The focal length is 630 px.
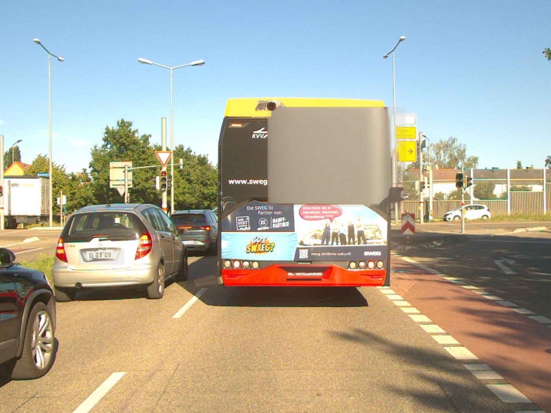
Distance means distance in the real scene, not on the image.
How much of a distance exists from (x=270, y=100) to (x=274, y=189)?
48.9 inches

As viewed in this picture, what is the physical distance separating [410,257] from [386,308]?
9645 millimetres

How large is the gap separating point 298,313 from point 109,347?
2.97 metres

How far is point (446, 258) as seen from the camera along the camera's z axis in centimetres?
1877

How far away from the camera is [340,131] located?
8948 mm

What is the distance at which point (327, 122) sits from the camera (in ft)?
29.5

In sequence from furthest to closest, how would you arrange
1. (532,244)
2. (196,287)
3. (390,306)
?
(532,244) → (196,287) → (390,306)

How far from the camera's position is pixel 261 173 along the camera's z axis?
902 cm

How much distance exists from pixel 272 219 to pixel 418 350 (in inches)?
121

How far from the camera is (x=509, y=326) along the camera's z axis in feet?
26.5

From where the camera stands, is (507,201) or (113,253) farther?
(507,201)

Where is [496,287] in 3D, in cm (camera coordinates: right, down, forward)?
(432, 151, 1210)

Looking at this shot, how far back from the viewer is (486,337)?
7358 millimetres

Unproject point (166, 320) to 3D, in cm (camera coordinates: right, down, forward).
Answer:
(-147, 148, 865)

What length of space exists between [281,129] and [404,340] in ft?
11.0

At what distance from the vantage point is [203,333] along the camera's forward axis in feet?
25.2

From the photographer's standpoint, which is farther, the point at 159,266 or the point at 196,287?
the point at 196,287

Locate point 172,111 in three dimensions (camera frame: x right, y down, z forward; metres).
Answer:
(-5.34, -4.72, 33.14)

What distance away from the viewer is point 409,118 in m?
30.5

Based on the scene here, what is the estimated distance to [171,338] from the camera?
7410 mm

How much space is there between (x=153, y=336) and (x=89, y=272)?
10.4 ft

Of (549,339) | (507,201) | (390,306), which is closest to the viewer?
(549,339)
